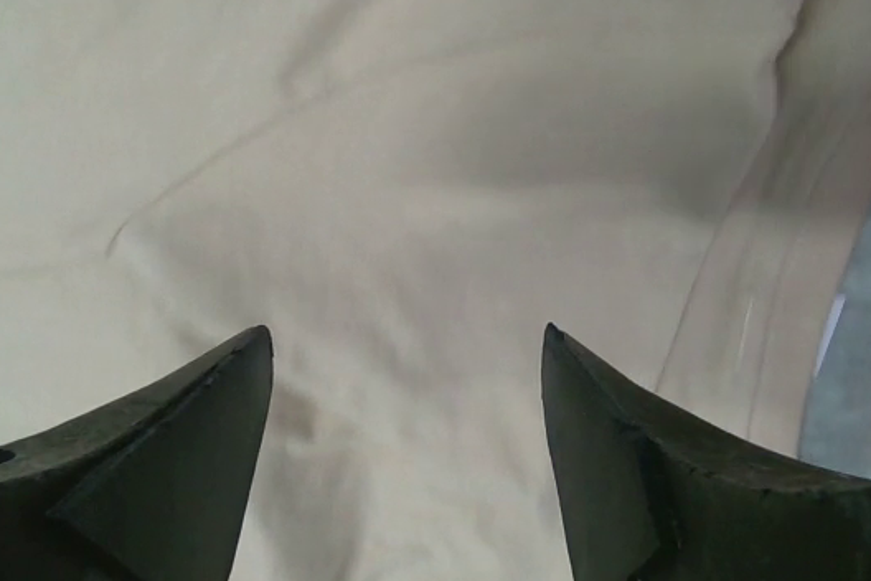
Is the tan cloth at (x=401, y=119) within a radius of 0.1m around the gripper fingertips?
Yes.

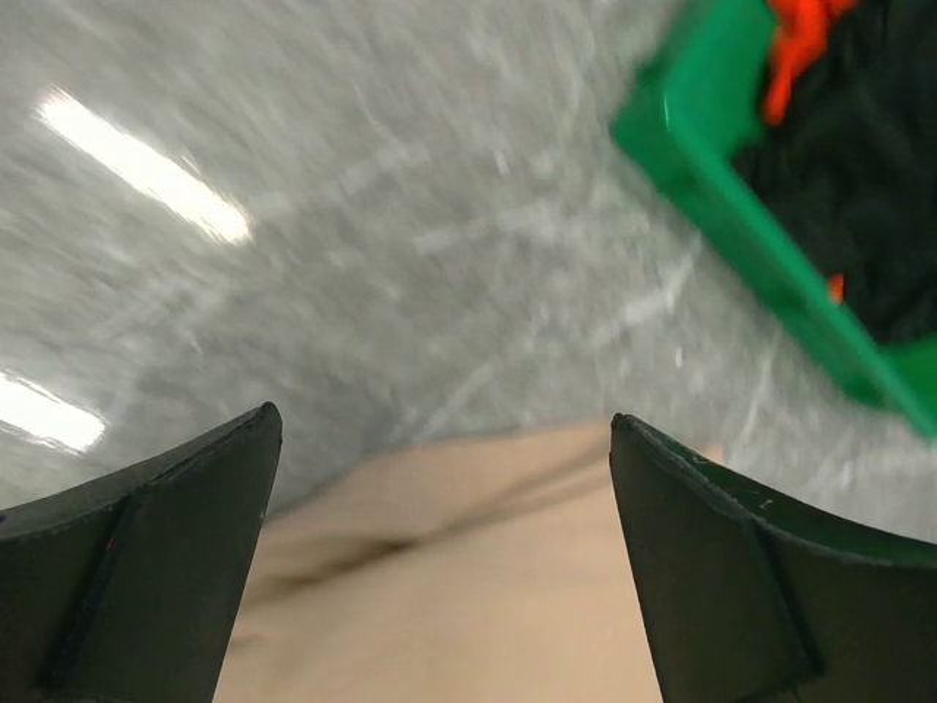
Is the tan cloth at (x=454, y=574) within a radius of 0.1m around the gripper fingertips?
No.

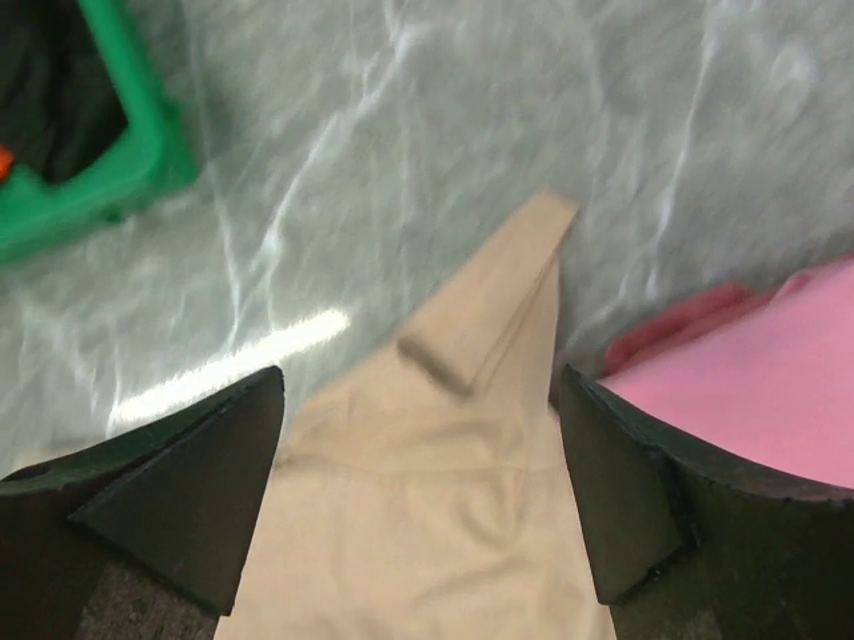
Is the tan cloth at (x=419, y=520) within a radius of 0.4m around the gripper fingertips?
Yes.

